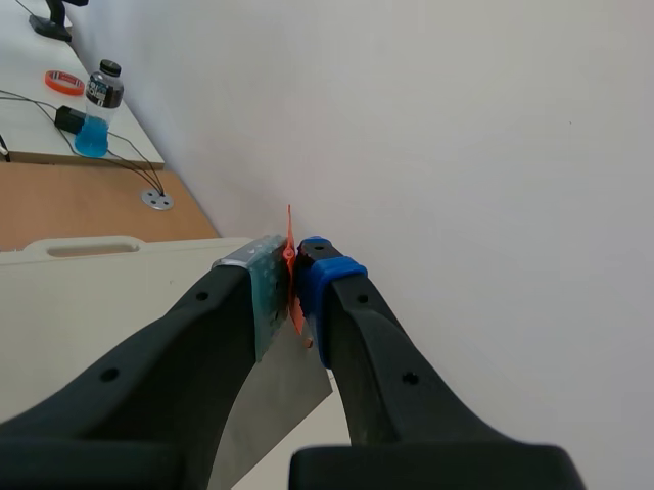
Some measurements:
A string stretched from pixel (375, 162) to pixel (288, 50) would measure 30.3 centimeters.
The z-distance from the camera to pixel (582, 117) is 49.6 centimeters.
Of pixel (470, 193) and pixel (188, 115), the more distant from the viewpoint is pixel (188, 115).
